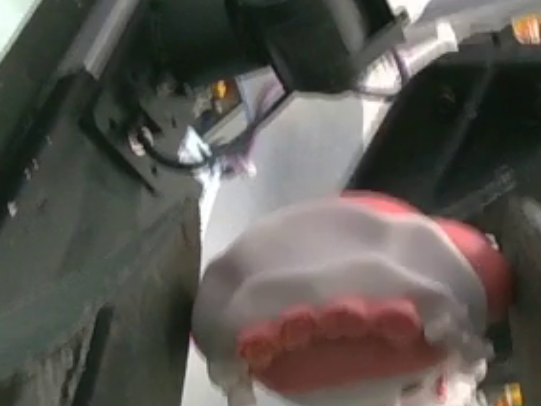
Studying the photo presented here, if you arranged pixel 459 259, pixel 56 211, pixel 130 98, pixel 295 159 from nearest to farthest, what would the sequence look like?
pixel 459 259, pixel 56 211, pixel 130 98, pixel 295 159

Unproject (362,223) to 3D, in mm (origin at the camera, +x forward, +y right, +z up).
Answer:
(122, 15, -3)

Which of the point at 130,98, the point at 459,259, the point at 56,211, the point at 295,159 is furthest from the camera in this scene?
the point at 295,159

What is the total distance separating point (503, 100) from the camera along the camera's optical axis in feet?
0.61

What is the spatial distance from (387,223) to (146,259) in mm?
38

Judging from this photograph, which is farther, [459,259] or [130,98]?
[130,98]

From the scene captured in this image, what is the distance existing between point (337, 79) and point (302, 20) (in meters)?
0.04

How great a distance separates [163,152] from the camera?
1.507 feet

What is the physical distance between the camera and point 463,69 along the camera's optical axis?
192mm

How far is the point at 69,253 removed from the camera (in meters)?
0.39

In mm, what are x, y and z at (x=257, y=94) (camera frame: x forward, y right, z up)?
(587, -10, 85)

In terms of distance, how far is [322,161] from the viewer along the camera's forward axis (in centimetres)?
68.6

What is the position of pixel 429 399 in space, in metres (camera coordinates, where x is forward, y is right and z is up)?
(0.131, 0.028, -0.034)

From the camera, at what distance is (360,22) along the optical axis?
40.7 cm

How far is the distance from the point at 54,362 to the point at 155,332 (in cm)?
3.7

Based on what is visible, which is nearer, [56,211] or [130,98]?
[56,211]

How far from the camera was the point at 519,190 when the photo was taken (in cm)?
15.8

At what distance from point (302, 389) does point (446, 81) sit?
102mm

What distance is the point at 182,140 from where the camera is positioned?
48.1cm

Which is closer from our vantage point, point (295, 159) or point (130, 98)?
point (130, 98)

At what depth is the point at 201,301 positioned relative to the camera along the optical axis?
12.9 cm

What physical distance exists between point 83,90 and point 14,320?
1.097ft

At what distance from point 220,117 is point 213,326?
0.41m
